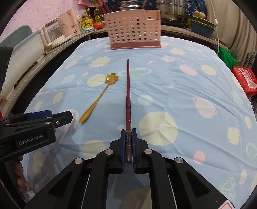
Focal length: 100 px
(1) Distance of the pink perforated basket at [135, 32] from the lens?
(A) 0.258 metres
(B) 1.110 metres
(C) 0.536 metres
Solution: (A)
(2) Which is closer to the camera if you compare the surface at [96, 77] and the gold flower-bowled spoon at [98, 99]?
(A) the gold flower-bowled spoon at [98, 99]
(B) the surface at [96, 77]
Solution: (A)
(3) What distance is there between the gold flower-bowled spoon at [98, 99] and the dark red chopstick at [128, 90]?
(A) 0.056 metres
(B) 0.101 metres
Solution: (A)
(4) For this image, determine the depth of the surface at [186, 37].
(A) 1.042 metres
(B) 0.528 metres
Solution: (B)
(5) The dark red chopstick at [128, 90]: less than 0.4 metres from camera?
(A) Yes
(B) No
Solution: (A)
(6) Please tell me whether the surface at [134, 81] or the surface at [187, 164] is farther from the camera.
(A) the surface at [187, 164]
(B) the surface at [134, 81]
Solution: (B)
(7) Give the depth of the surface at [73, 143] relative to the camera.
(A) 0.195 metres
(B) 0.126 metres
Solution: (B)
